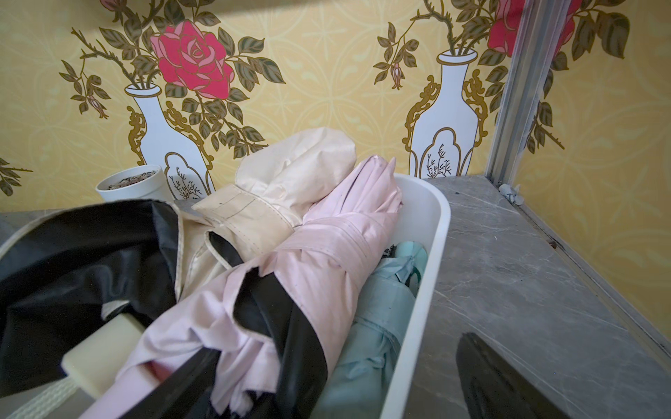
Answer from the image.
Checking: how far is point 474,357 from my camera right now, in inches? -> 3.3 in
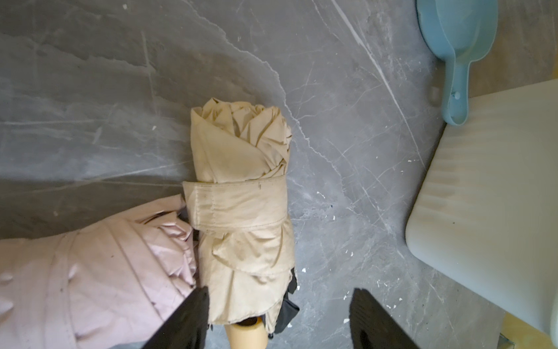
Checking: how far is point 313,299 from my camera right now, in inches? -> 9.4 in
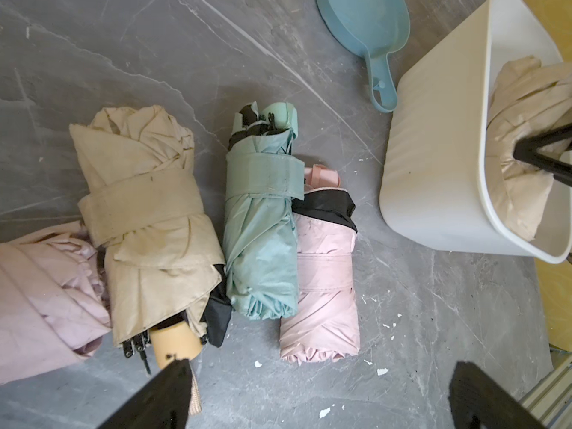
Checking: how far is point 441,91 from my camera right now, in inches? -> 10.8 in
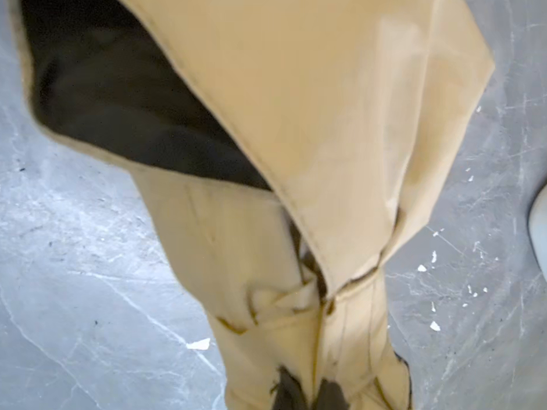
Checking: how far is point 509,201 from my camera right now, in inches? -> 12.7 in
